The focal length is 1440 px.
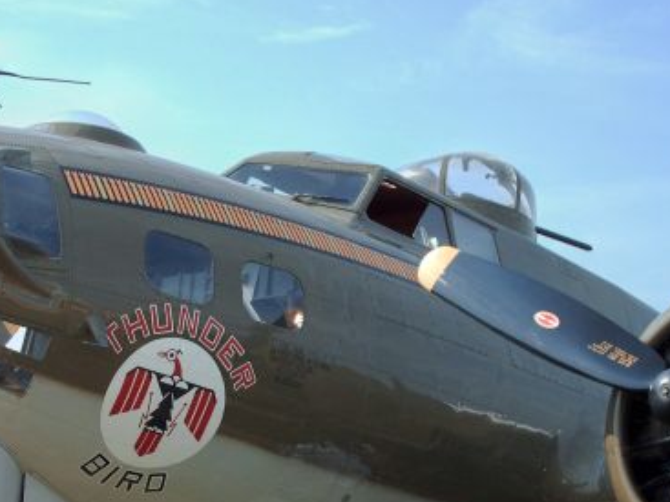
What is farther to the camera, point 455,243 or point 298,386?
point 455,243

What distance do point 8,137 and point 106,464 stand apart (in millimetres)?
1681

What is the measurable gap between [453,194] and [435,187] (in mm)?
145

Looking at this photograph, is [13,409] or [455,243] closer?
[13,409]

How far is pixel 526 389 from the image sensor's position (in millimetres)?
8889

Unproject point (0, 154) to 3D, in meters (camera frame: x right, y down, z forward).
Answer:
(-1.57, -0.46, 6.72)

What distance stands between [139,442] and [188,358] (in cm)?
48

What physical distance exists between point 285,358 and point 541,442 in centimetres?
215

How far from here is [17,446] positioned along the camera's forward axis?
6.66m

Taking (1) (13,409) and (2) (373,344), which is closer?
(1) (13,409)

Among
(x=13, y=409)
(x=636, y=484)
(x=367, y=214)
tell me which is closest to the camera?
(x=13, y=409)

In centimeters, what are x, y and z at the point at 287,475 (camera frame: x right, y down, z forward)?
(-25, 117, 746)

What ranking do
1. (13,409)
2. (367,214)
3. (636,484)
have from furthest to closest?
(367,214)
(636,484)
(13,409)

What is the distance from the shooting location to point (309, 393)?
7.51 metres

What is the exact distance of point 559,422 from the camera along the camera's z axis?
9026 mm

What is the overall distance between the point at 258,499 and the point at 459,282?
5.20ft

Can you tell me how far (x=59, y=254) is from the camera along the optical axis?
6.68 meters

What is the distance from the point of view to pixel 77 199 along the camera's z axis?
22.7ft

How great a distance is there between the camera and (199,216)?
743 cm

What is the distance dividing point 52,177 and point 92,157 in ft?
1.29

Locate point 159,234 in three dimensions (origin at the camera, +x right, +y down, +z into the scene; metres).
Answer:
(-0.88, -0.08, 7.17)

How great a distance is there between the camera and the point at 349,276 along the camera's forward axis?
26.5 feet

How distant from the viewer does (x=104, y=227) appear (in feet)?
22.7
